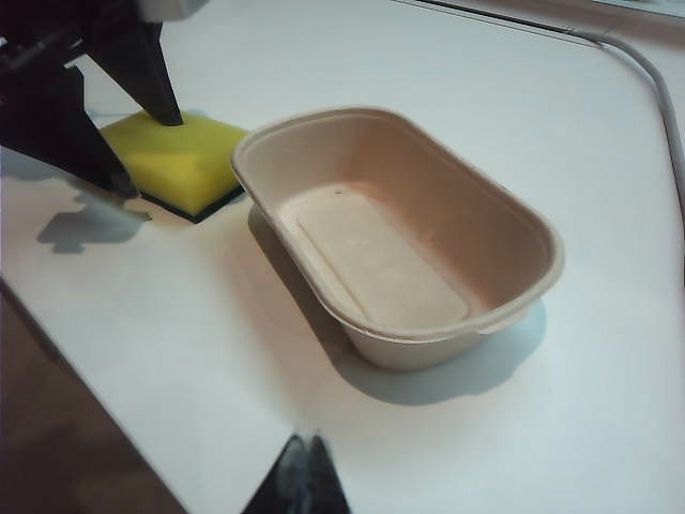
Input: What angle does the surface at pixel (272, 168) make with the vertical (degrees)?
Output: 12 deg
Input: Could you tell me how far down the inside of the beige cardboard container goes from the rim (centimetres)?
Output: 4.7 cm
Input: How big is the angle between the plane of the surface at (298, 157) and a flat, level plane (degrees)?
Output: 81 deg
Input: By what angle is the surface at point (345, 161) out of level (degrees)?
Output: 74 deg
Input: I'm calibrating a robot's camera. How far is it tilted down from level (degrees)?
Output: 43 deg
